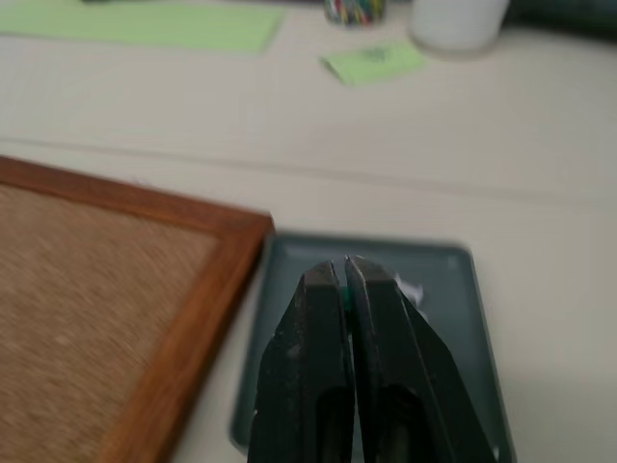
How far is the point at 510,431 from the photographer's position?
5.14 inches

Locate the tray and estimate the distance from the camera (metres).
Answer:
(453, 288), 0.169 metres

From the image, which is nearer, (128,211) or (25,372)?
(25,372)

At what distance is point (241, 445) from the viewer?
12.5 cm

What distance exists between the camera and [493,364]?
144 mm

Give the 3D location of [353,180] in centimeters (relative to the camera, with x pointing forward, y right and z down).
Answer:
(22.2, 2.9, -2.9)

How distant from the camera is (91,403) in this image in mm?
130

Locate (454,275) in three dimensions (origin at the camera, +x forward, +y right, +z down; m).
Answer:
(0.174, 0.069, 0.020)

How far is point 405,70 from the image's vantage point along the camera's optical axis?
1.020 feet

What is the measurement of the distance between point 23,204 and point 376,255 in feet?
0.586

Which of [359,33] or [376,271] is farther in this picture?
[359,33]

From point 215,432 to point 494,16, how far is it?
0.348 meters

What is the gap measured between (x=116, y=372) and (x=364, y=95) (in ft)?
0.796

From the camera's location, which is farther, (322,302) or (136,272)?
(136,272)

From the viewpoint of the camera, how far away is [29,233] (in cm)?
17.8

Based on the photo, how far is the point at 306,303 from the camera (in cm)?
7.3

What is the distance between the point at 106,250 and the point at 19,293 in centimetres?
3.7

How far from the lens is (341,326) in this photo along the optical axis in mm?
68
